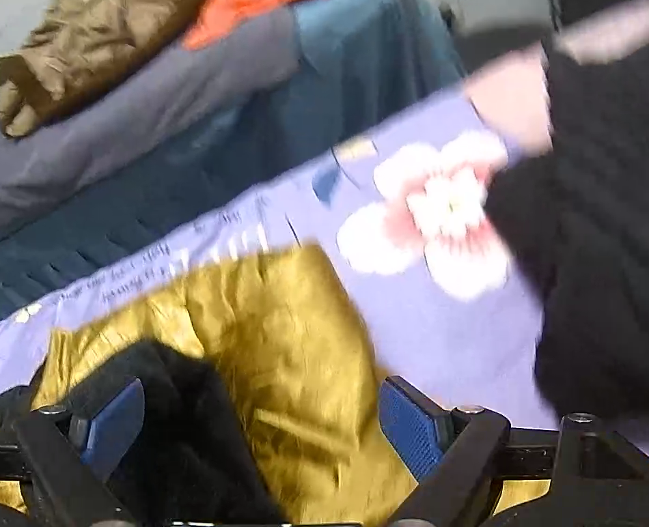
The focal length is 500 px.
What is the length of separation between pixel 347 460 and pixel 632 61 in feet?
1.042

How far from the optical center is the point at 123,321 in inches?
14.11

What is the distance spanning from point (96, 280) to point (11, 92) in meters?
0.745

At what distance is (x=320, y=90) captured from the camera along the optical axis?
2.318ft

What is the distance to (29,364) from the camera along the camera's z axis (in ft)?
1.378

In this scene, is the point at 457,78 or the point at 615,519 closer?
the point at 615,519

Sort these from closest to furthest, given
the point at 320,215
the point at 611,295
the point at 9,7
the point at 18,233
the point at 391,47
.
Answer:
the point at 611,295 → the point at 320,215 → the point at 391,47 → the point at 18,233 → the point at 9,7

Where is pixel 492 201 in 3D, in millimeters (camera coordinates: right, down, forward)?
(114, -41, 337)

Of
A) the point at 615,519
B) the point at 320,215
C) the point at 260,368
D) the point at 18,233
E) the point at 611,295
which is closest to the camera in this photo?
the point at 615,519

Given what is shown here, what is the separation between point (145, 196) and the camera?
82.8cm

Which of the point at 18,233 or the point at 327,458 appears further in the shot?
the point at 18,233

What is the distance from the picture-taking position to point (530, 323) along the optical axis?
293mm

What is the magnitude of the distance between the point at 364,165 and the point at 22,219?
0.746 m

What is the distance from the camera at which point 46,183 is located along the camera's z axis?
2.687ft

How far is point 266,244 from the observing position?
429 millimetres

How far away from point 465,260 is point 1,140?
1.108 m

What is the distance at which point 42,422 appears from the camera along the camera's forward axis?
8.2 cm

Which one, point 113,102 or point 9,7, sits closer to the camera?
point 113,102

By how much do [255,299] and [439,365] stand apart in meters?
0.115

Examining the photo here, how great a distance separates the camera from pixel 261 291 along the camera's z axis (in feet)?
0.984

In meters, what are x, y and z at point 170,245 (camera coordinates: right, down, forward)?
(-0.143, -0.017, 0.473)

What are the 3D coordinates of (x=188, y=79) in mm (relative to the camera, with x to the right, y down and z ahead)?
(-192, -268, 705)

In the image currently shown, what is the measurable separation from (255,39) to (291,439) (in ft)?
1.928
